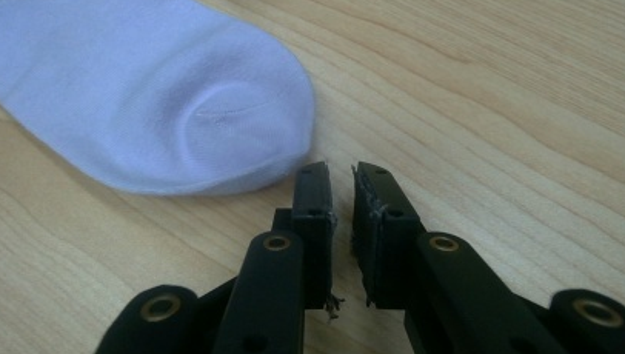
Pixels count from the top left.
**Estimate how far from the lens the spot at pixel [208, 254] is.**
0.107 metres

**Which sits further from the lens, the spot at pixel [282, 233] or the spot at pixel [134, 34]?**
the spot at pixel [134, 34]

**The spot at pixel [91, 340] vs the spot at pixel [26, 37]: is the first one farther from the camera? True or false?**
false

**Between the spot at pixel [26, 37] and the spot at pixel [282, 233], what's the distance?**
0.141 metres

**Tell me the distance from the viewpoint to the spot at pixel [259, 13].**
0.143 metres

